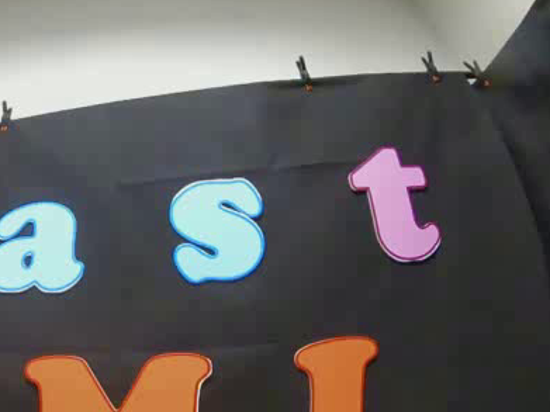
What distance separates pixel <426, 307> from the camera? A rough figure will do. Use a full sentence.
In camera coordinates, pixel <426, 307> has a depth of 90 centimeters.
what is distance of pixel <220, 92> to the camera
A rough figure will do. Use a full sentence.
From where the picture was taken, pixel <220, 92> is about 112 centimeters away.
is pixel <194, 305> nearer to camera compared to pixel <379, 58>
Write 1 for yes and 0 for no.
1
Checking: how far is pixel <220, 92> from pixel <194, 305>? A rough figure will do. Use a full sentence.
Taking depth into account, pixel <220, 92> and pixel <194, 305> are 60 centimeters apart.
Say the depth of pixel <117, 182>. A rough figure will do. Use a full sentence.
Along the camera's viewing axis, pixel <117, 182> is 97 centimeters out.
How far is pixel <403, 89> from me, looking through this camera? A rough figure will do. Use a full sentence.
In this image, the depth of pixel <403, 89> is roughly 116 centimeters.
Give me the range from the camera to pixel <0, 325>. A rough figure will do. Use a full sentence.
The estimated depth of pixel <0, 325> from the camera is 79 centimeters.
